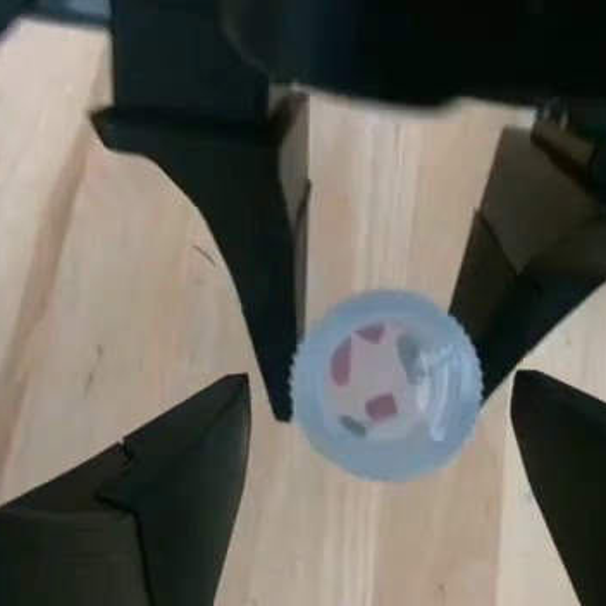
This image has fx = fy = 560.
[request] I'd like the distance from the camera to the white vial at 386,391. [centimeters] Roughly is fine.
[reply] Close to 9 centimetres.
[request] Across, is the white vial at 386,391 bigger than 7.2 centimetres?
[reply] Nope
